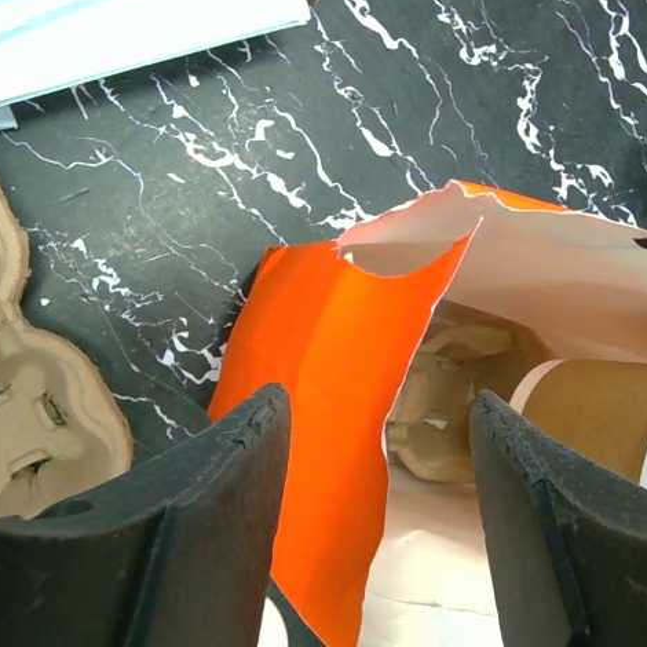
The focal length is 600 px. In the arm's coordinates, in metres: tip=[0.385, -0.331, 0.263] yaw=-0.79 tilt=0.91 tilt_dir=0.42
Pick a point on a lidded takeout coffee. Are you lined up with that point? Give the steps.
Lidded takeout coffee: pixel (592, 417)
Going straight down, the gripper lands at: (223, 333)
Error right in the image ≈ 0.109 m
Error up in the image ≈ -0.024 m
Image right, in the arm's axes = (cos(yaw), sin(yaw)) = (cos(-0.79), sin(-0.79)) = (0.704, -0.710)
Image up, in the arm's axes = (-sin(yaw), cos(yaw)) = (0.710, 0.704)
Move = error right × image right + error up × image up = 0.109 × (0.704, -0.710) + (-0.024) × (0.710, 0.704) = (0.060, -0.094) m
Target = tip + move = (0.385, -0.331) + (0.060, -0.094) = (0.445, -0.425) m
Distance to move = √(0.060² + (-0.094)²) = 0.112 m
Lined up (within 0.02 m)? 0.112 ≥ 0.02, so no
